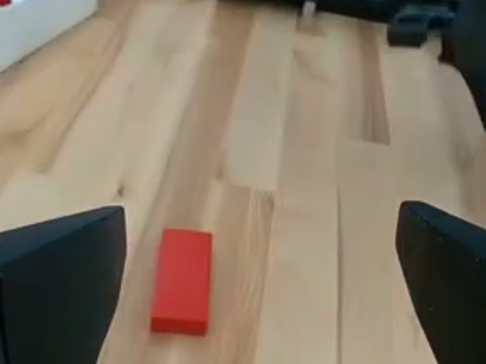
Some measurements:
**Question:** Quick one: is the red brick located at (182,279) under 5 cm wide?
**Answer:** Yep.

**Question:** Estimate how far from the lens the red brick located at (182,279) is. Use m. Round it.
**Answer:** Around 0.30 m.

